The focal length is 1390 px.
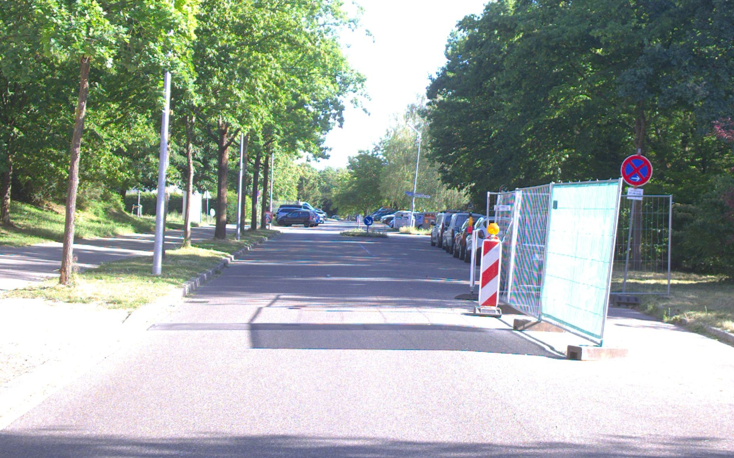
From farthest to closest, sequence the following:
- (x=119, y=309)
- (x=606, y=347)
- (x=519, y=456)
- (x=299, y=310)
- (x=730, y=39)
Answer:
1. (x=730, y=39)
2. (x=299, y=310)
3. (x=119, y=309)
4. (x=606, y=347)
5. (x=519, y=456)

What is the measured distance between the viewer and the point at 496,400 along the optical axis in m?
11.5

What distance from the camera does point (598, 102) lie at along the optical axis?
1736 inches

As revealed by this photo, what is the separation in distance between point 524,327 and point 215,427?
9.78 meters

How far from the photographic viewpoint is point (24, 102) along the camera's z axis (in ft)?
162

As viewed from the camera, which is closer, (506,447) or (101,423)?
(506,447)

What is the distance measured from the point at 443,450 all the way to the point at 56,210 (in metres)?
53.6

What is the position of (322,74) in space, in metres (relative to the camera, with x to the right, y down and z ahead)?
(-1.66, -5.77, 52.26)

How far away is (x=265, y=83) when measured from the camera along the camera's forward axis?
42108mm

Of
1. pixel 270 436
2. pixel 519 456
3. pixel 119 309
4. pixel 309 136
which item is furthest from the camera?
pixel 309 136

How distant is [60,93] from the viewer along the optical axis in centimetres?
4531

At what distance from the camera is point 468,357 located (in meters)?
14.9

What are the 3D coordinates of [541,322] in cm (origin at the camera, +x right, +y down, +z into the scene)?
(233, 125, 1859)

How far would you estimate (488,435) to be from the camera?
9764mm

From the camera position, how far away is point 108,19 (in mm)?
21515

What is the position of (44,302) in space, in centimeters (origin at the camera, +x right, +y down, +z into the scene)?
(-467, 105, 2003)

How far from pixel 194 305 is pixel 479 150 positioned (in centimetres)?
4583

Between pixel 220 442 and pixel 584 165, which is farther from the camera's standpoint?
pixel 584 165

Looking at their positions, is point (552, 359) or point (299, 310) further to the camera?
point (299, 310)

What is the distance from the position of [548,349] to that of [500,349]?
0.69 m

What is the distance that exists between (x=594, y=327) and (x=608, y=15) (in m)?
19.8

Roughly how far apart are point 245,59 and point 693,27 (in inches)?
519

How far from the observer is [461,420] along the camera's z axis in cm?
1039
